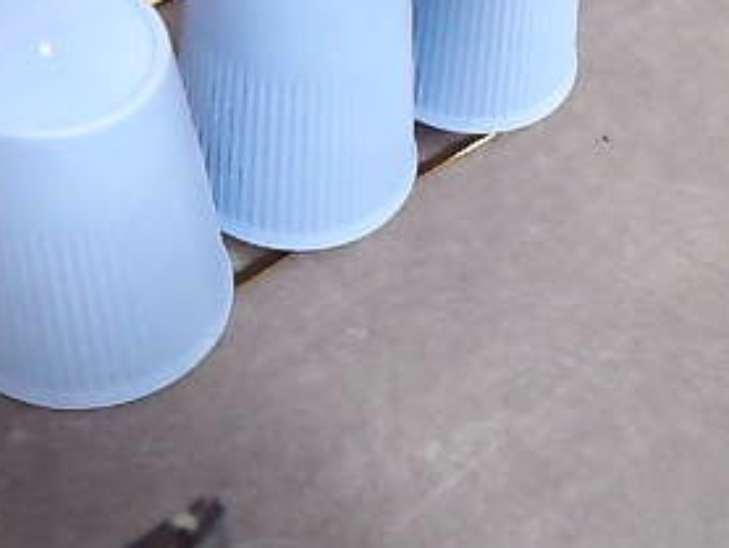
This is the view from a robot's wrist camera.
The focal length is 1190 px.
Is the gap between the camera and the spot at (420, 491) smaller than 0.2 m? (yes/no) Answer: no
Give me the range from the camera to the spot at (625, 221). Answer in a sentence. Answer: The z-distance from the camera to the spot at (625, 221) is 0.474 m.
